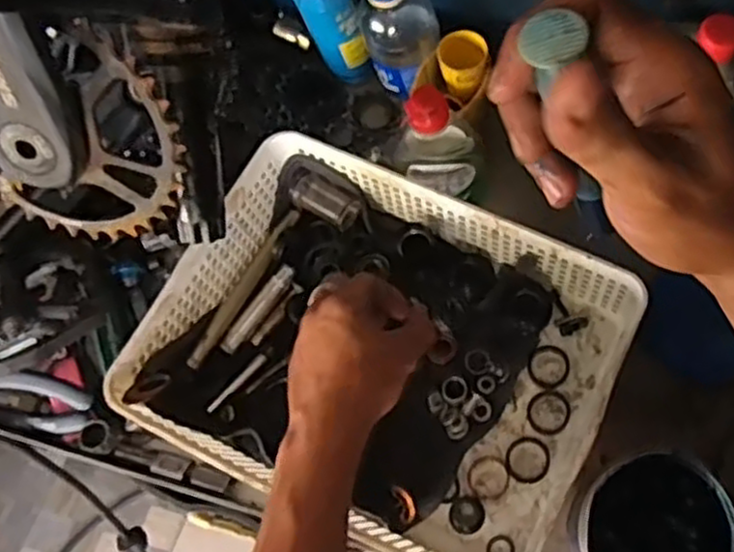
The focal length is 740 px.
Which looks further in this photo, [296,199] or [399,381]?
[296,199]

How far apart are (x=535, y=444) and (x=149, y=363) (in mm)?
299

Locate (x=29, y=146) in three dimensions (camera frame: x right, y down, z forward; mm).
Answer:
(-167, -66, 411)

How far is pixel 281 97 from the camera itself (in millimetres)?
684

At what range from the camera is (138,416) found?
56.0cm

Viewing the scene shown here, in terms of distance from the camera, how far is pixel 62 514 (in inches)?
59.15

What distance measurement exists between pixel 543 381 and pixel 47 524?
122.5 cm

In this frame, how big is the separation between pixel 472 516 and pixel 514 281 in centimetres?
18.6

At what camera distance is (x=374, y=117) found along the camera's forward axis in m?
0.691

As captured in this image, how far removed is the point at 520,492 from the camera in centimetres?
55.8

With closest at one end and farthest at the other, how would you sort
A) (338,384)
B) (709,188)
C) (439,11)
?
(709,188)
(338,384)
(439,11)

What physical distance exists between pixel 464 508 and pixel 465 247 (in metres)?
0.210

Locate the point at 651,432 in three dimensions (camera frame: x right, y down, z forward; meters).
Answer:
(0.223, 0.124, 0.556)

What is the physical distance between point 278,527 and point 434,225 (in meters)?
0.276

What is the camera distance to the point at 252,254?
25.79 inches

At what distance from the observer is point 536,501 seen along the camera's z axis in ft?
1.813

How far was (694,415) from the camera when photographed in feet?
1.801

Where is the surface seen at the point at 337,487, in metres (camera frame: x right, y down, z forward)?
(-0.015, 0.126, 0.457)

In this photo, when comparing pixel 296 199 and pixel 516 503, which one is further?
pixel 296 199

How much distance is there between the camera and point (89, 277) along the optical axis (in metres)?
0.593

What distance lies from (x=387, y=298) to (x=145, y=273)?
0.743 ft

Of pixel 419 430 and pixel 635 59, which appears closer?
pixel 635 59

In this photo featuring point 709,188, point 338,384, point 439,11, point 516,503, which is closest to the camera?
point 709,188
